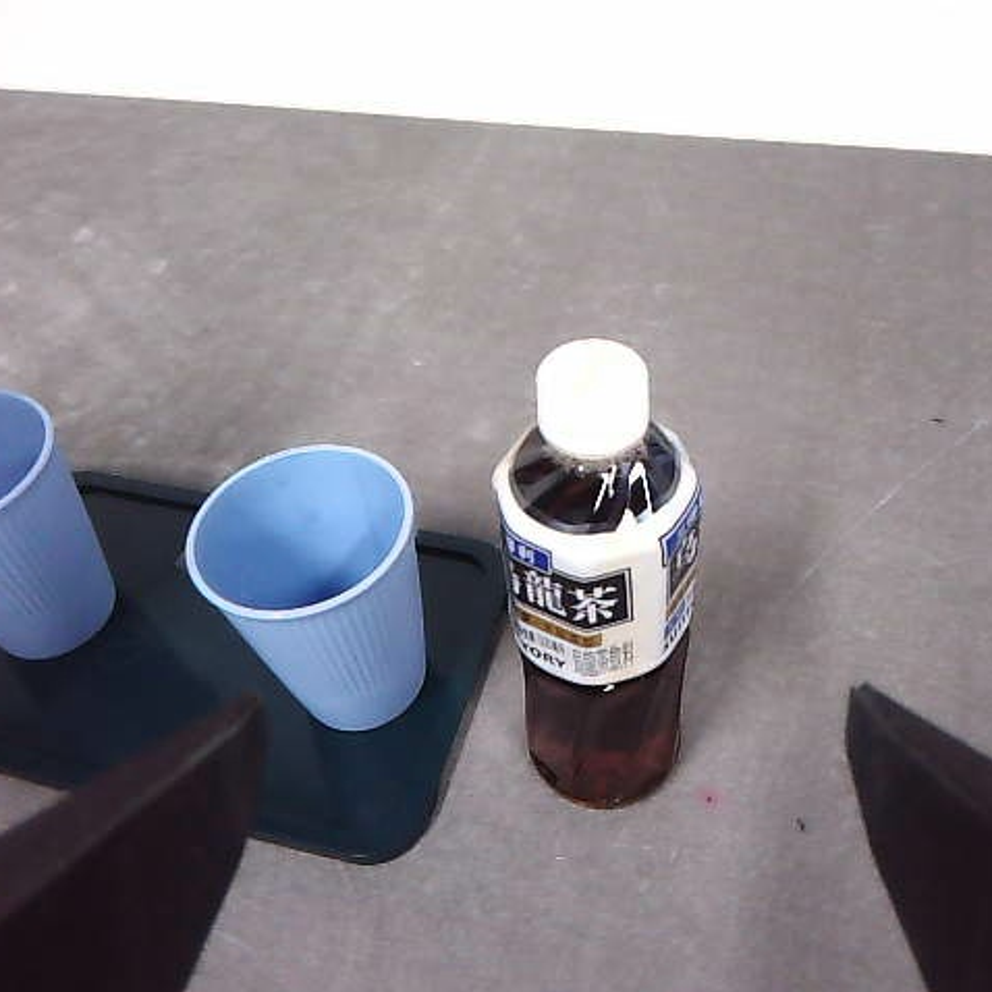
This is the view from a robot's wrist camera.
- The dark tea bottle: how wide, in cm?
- 5.7 centimeters
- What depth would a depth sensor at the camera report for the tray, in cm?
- 38.2 centimeters
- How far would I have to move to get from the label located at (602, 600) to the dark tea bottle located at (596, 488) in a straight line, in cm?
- 3.6 centimeters
